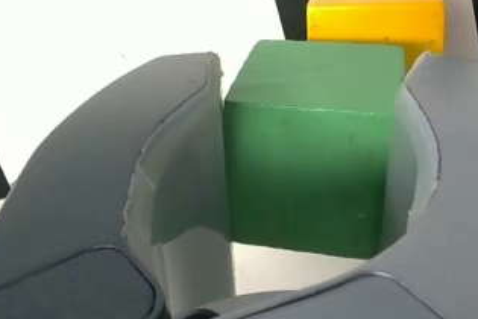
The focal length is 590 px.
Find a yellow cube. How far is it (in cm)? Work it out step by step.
Position in the image: (377, 20)
Edge pixels: (308, 25), (443, 25)
Size in pixels = 443 − 308 = 135 px
True size ≈ 3.9 cm
Depth = focal length × true size ÷ size in pixels = 590 × 3.9 ÷ 135 = 17.0 cm
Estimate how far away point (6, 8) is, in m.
0.289
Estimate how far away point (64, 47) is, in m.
0.290
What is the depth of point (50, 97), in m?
0.302
